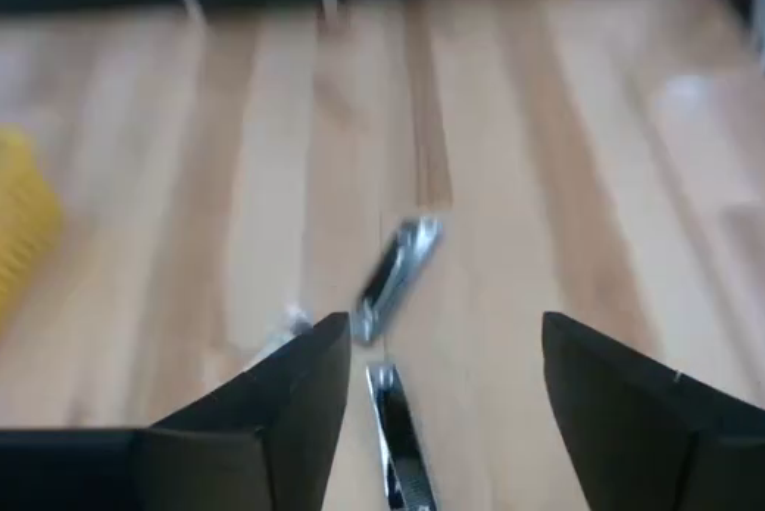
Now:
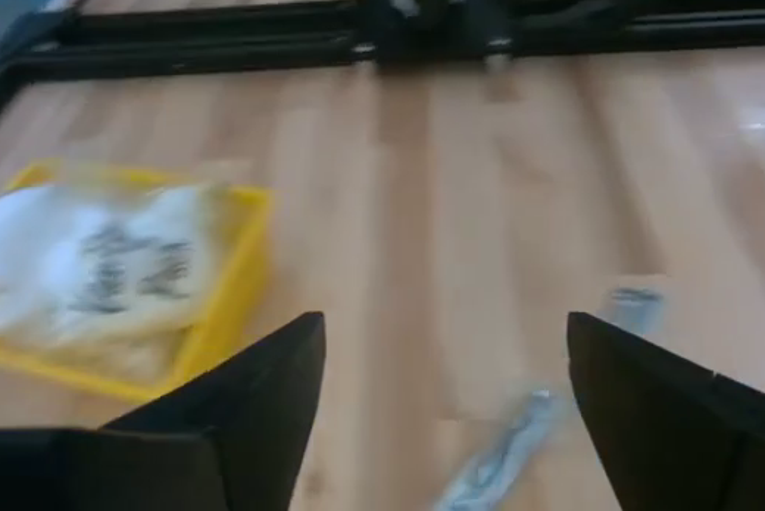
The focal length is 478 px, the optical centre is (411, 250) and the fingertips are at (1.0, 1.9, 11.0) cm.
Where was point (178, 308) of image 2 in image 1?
out of view
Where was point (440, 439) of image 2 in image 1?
[205, 367]
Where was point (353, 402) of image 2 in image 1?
[127, 338]
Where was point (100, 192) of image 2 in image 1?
out of view
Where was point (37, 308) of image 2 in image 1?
out of view
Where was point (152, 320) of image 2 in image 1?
out of view
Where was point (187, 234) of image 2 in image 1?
out of view
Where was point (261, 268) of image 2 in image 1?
[40, 214]
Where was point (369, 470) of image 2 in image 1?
[132, 398]
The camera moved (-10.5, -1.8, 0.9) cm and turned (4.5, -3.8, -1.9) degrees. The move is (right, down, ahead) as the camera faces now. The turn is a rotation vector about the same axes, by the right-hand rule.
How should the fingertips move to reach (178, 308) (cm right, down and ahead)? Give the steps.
In image 1: out of view, so can't triangulate
Depth by eye ≈ 22.0 cm
Right of the camera = (x - centre x) × depth / focal length = (178 - 411) × 22.0 / 478 = -10.7 cm
Down from the camera = (y - centre y) × depth / focal length = (308 - 250) × 22.0 / 478 = 2.7 cm
From the fingertips = (right, down, depth) - fingertips = (-10.7, 2.7, 22.0) - (1.0, 1.9, 11.0) = (-11.7, 0.8, 11.0) cm
Is that point where the fingertips would close? no
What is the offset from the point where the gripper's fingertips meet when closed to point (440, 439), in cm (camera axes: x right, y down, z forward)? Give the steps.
In image 1: (205, 367)
Lens distortion: small
With the camera's turn undone = (205, 367) rotated by (-4.5, 3.8, 1.9) degrees = (233, 398)
Shift in x = 233 - 440 = -207 px
Pixels from centre = 233 - 411 = -178 px
Depth = (focal length × move right - pixels from centre × move ahead) / shift = (478 × (-10.5) - (-178) × 0.9) / (-207) = (-5019 - (-160.2)) / (-207) = -4858.8 / (-207) = 23.5 cm
Right of the camera = (x - centre x) × depth / focal length = (440 - 411) × 23.5 / 478 = 1.4 cm
Down from the camera = (y - centre y) × depth / focal length = (439 - 250) × 23.5 / 478 = 9.3 cm
From the fingertips = (right, down, depth) - fingertips = (1.4, 9.3, 23.5) - (1.0, 1.9, 11.0) = (0.4, 7.4, 12.5) cm
Is that point where the fingertips would close? no
